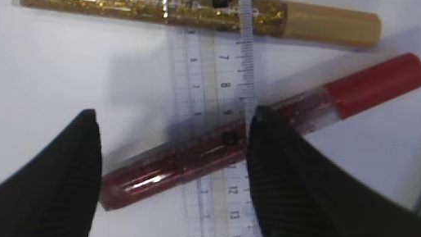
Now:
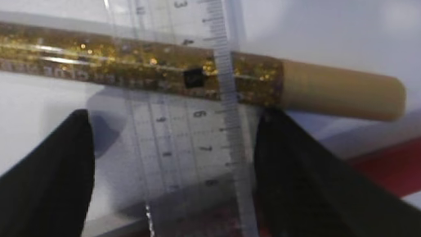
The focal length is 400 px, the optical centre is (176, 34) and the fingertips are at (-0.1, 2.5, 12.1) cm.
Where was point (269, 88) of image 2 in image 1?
[278, 23]
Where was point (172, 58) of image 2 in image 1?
out of view
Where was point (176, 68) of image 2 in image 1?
[208, 7]
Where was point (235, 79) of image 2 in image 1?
[252, 18]
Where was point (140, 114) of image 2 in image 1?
[178, 47]
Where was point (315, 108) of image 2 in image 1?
[312, 40]
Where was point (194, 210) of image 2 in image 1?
[211, 129]
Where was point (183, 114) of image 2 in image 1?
[213, 45]
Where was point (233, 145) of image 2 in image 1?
[246, 69]
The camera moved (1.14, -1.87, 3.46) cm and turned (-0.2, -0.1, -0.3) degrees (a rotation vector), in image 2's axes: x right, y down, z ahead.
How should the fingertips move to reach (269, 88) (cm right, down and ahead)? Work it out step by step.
Match in image 1: (278, 23)
Lens distortion: small
Without the rotation = (278, 23) rotated by (0.2, 0.1, 0.3) degrees = (279, 22)
Disparity in y = 22 − 88 = -66 px
Pixels from centre = 22 − 34 = -12 px
Depth = (focal length × move down − pixels from centre × move ahead) ÷ disparity = (400 × (-1.87) − (-12) × 3.46) ÷ (-66) = (-748 − (-41.52)) ÷ (-66) = -706.48 ÷ (-66) = 10.7 cm
Right of the camera = (x − centre x) × depth ÷ focal length = (269 − 176) × 10.7 ÷ 400 = 2.5 cm
Down from the camera = (y − centre y) × depth ÷ focal length = (88 − 34) × 10.7 ÷ 400 = 1.4 cm
Offset = (right, down, depth) − fingertips = (2.5, 1.4, 10.7) − (-0.1, 2.5, 12.1) = (2.6, -1.1, -1.4) cm
Between the fingers? maybe
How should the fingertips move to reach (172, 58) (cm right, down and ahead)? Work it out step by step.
Match in image 1: out of view, so can't triangulate
Depth by eye ≈ 10.8 cm
Right of the camera = (x − centre x) × depth ÷ focal length = (172 − 176) × 10.8 ÷ 400 = -0.1 cm
Down from the camera = (y − centre y) × depth ÷ focal length = (58 − 34) × 10.8 ÷ 400 = 0.6 cm
Offset = (right, down, depth) − fingertips = (-0.1, 0.6, 10.8) − (-0.1, 2.5, 12.1) = (0.0, -1.9, -1.3) cm
Between the fingers? no
